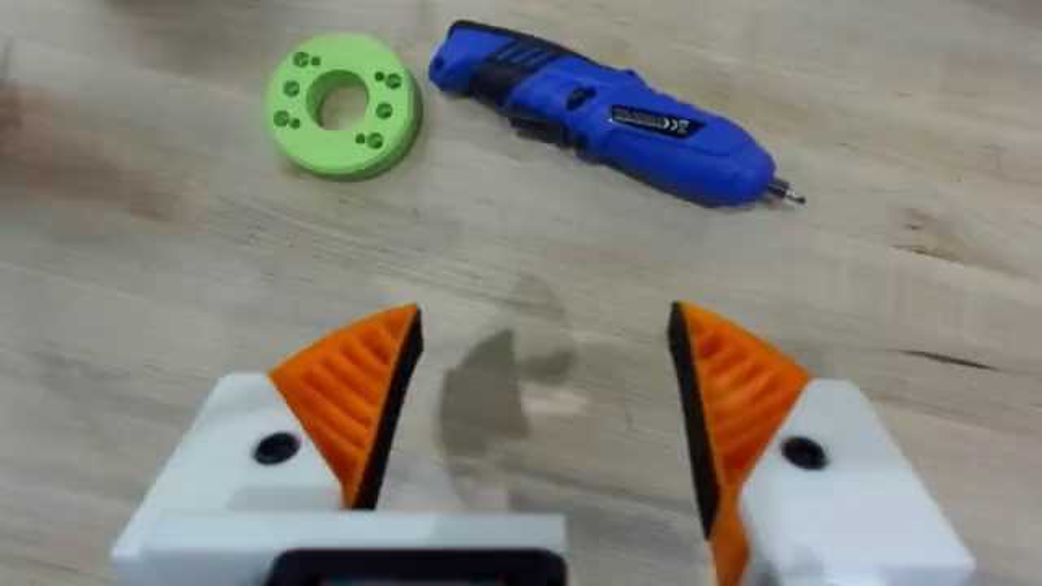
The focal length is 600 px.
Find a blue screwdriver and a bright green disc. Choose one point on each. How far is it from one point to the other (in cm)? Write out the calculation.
Blue screwdriver: at (580, 104), depth ≈ 32.9 cm
Bright green disc: at (342, 59), depth ≈ 35.4 cm
Gap in the image plane ≈ 14.3 cm
Depth gap = 35.4 - 32.9 = 2.5 cm
Distance = sqrt(gap in the image plane^2 + depth gap^2) = sqrt(14.3^2 + 2.5^2) = 14.5 cm
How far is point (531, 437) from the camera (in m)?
0.34
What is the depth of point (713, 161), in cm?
32.1
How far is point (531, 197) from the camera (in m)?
0.36
